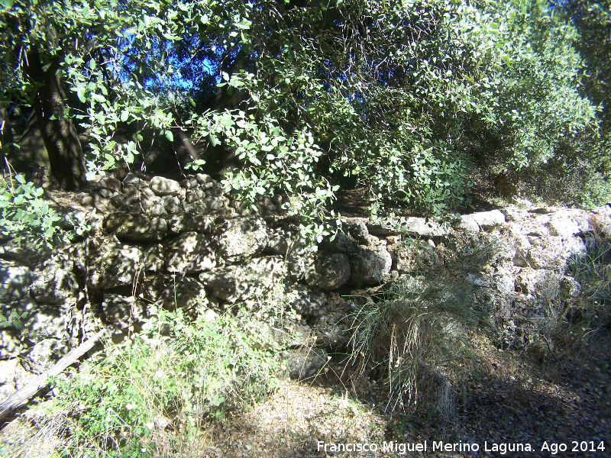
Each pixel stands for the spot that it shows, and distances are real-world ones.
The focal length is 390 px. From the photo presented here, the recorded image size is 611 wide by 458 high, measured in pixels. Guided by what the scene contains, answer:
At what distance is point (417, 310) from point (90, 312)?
8.44 feet

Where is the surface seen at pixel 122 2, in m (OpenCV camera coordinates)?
(-1.13, -1.40, 2.42)

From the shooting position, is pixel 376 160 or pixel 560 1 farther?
pixel 560 1

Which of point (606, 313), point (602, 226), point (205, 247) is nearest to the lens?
point (205, 247)

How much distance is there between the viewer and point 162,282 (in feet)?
10.6

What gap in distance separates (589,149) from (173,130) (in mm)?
6318

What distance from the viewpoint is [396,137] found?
358 centimetres

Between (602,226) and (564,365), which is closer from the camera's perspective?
(564,365)

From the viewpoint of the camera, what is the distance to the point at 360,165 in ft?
11.3

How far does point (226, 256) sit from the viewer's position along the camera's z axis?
135 inches

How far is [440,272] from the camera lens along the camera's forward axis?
388 cm

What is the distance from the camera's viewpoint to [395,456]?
2656mm

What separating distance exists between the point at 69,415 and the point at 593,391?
4120 mm

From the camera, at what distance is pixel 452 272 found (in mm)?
3920

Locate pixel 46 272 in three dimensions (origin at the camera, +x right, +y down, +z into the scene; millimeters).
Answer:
(-1942, 324, 2926)

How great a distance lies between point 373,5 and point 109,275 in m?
3.34

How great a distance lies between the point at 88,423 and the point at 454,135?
462 cm

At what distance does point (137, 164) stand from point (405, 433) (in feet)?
12.9

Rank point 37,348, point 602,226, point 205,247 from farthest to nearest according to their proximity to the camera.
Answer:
point 602,226 > point 205,247 > point 37,348

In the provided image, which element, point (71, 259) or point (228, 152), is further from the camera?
point (228, 152)

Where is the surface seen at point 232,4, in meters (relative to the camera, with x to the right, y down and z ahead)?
(-0.52, -1.61, 2.79)

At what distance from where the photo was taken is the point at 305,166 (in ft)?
9.71

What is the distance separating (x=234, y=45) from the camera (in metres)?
3.09
